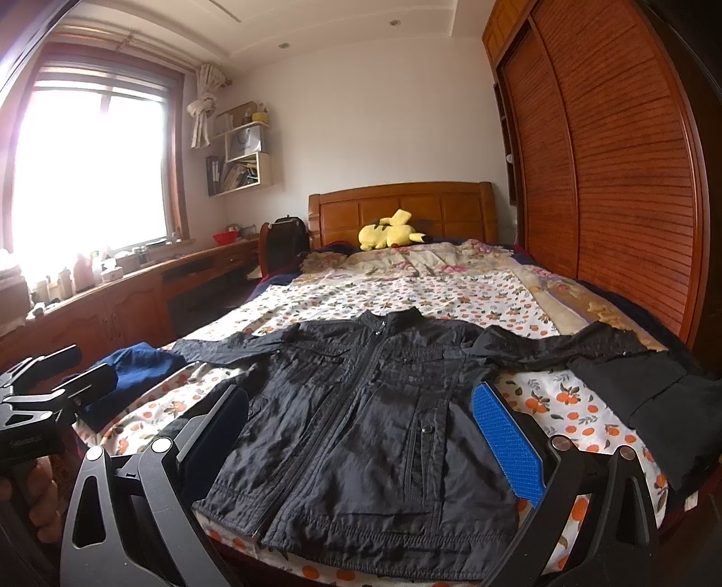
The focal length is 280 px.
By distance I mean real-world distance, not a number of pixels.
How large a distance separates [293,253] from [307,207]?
1.949 ft

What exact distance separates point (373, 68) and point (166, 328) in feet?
8.333

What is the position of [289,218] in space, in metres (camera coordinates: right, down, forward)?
(-0.582, -0.726, 2.134)

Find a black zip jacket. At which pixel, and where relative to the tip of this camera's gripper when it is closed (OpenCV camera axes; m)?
(375, 415), offset (0.022, 0.133, 0.286)

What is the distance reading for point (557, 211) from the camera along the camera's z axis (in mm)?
1091

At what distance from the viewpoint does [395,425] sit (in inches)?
15.08

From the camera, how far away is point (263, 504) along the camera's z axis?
0.838 ft

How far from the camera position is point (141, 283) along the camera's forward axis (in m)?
1.100

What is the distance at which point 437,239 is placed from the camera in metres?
1.890

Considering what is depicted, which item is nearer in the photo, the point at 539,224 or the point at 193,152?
the point at 539,224

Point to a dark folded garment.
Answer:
(650,397)

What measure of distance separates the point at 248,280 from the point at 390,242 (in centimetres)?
105.1

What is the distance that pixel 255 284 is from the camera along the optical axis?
1805mm

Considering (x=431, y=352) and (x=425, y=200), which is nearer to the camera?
(x=431, y=352)

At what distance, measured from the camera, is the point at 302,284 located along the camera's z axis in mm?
1466

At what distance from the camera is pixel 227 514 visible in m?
0.241

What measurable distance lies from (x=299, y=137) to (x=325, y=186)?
52.9 centimetres

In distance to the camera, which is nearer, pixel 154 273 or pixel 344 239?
pixel 154 273

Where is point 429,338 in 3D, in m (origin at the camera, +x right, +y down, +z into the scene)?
(0.171, 0.077, 0.670)
